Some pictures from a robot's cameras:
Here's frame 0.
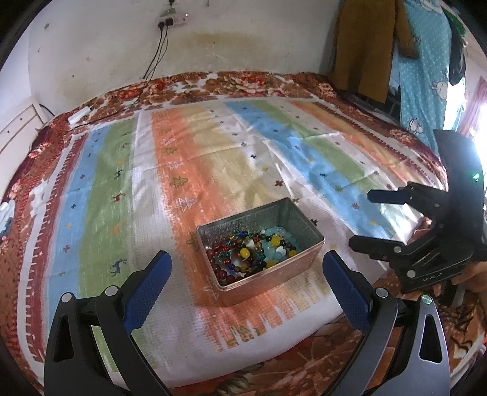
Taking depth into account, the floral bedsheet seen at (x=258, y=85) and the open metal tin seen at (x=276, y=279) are 103.1 cm apart.
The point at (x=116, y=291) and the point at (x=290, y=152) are 48.6 cm apart.
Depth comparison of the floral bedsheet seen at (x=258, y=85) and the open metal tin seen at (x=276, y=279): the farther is the floral bedsheet.
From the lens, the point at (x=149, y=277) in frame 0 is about 8.3 cm away.
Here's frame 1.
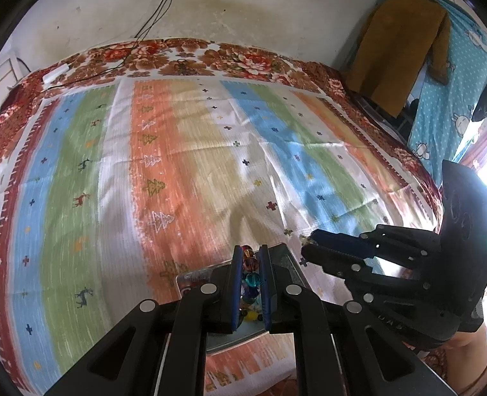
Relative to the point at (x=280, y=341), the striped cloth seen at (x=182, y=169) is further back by 14.5 cm.
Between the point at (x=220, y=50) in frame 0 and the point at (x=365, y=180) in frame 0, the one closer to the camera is the point at (x=365, y=180) in frame 0.
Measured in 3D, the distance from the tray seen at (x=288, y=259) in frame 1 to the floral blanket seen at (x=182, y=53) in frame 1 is 93.1 cm.
